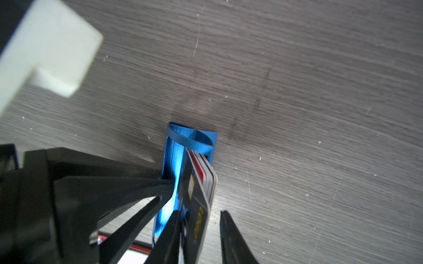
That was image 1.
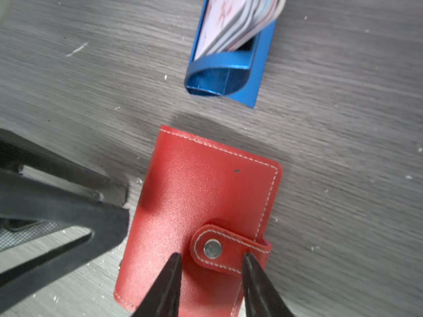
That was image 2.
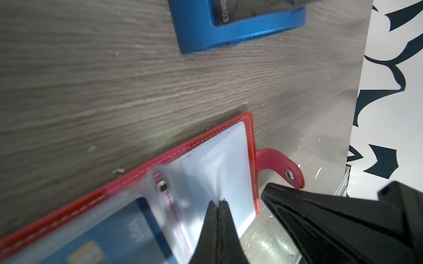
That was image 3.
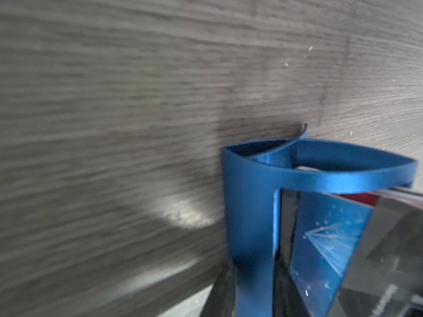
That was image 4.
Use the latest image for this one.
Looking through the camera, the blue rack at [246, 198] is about 2.9 inches away.
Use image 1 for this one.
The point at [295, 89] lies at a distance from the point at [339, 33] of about 1.8 inches.
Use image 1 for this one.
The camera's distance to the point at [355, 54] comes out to 4.3 inches.
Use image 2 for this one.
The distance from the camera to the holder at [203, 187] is 3.7 inches.
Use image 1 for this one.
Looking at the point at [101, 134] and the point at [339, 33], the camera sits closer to the point at [339, 33].
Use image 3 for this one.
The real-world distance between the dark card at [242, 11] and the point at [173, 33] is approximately 1.4 inches.
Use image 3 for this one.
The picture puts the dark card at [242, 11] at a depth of 2.6 inches.
